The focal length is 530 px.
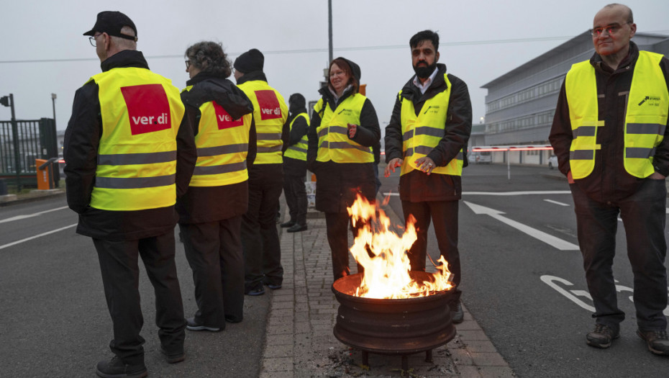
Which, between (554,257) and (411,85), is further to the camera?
(554,257)

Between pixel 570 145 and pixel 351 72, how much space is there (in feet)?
6.25

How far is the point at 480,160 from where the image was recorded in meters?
62.3

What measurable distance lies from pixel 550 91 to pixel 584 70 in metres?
67.9

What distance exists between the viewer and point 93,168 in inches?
121

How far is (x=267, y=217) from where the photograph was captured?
5.08 metres

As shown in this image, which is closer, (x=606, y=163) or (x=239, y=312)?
(x=606, y=163)

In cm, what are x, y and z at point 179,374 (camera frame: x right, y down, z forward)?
(-98, 117, 333)

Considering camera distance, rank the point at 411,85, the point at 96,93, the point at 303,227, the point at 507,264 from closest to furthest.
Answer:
1. the point at 96,93
2. the point at 411,85
3. the point at 507,264
4. the point at 303,227

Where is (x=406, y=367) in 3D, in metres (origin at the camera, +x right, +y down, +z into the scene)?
(0.42, 1.04, 3.09)

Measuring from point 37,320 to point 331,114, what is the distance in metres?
3.12

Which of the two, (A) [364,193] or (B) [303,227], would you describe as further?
(B) [303,227]

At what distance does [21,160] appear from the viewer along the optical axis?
914 inches

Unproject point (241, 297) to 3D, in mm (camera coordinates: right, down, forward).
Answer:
(-761, 887, 4316)

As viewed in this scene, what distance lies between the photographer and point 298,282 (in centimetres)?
540

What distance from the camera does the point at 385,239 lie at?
3.63 metres

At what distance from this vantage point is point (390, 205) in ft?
42.6

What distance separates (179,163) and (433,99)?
1.95 meters

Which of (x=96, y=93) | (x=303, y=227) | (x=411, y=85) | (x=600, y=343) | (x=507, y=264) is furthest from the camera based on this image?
(x=303, y=227)

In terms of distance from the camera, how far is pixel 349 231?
356 inches

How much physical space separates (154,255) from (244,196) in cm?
106

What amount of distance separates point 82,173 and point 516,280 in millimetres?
4387

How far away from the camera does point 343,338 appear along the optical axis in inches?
127
